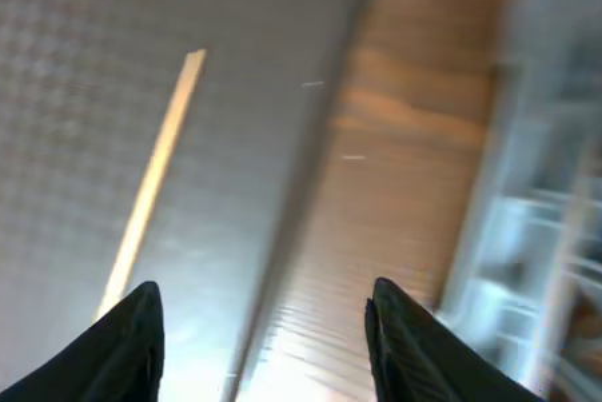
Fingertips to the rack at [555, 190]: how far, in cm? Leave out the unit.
21.9

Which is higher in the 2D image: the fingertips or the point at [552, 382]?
the fingertips

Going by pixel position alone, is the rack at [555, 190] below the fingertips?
no

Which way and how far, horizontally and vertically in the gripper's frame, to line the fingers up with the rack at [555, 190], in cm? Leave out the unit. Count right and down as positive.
16.4, 4.3

